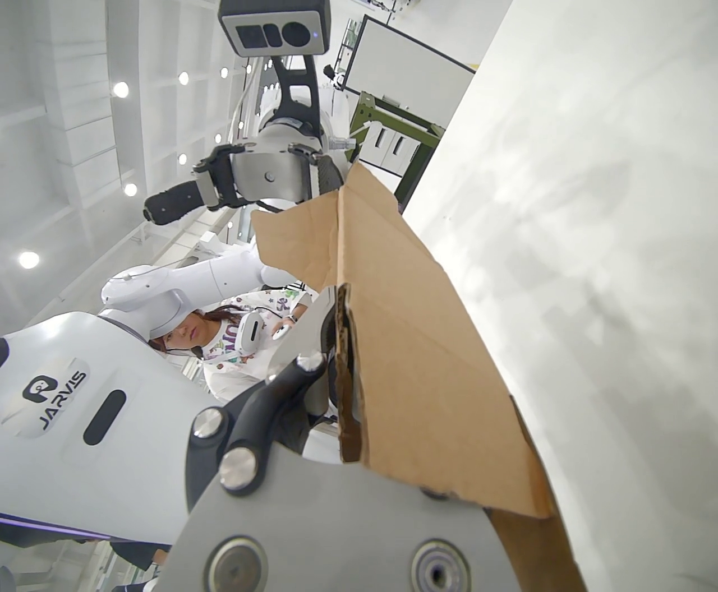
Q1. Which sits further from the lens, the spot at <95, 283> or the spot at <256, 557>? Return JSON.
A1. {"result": "spot at <95, 283>"}

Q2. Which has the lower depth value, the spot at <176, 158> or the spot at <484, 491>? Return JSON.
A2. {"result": "spot at <484, 491>"}

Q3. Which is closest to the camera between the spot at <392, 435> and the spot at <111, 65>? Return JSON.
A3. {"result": "spot at <392, 435>"}

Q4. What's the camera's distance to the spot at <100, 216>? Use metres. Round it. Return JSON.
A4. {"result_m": 4.0}

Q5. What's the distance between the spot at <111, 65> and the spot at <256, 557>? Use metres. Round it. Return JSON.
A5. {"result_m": 6.0}

